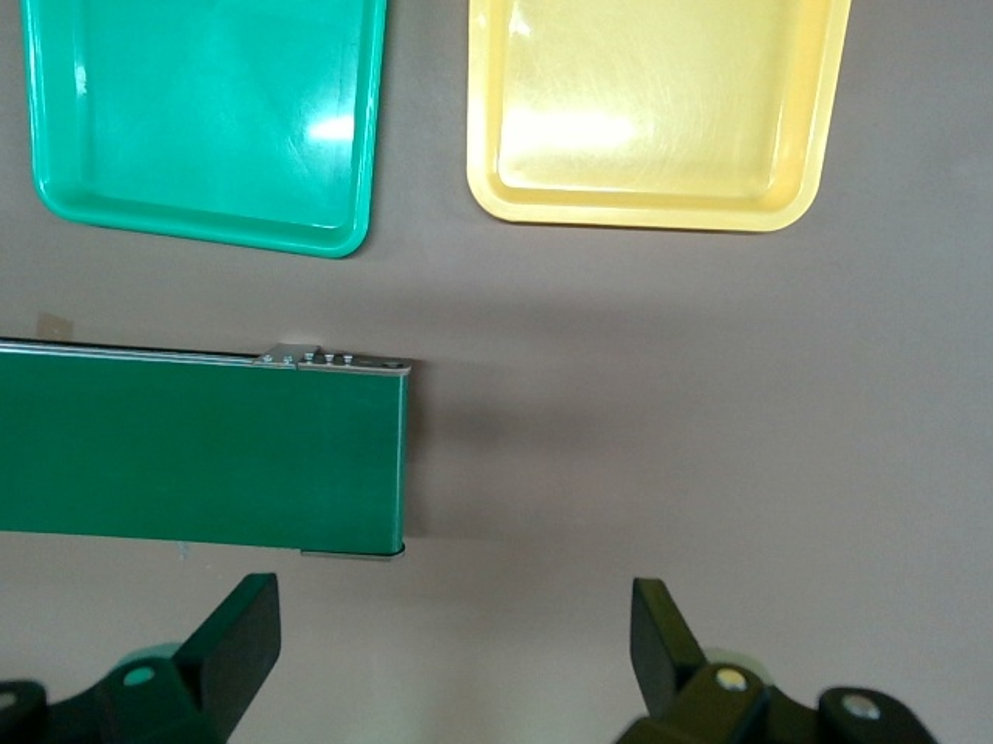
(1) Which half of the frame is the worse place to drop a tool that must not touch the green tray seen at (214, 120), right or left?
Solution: left
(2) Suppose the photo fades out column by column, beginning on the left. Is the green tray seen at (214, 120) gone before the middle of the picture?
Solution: yes
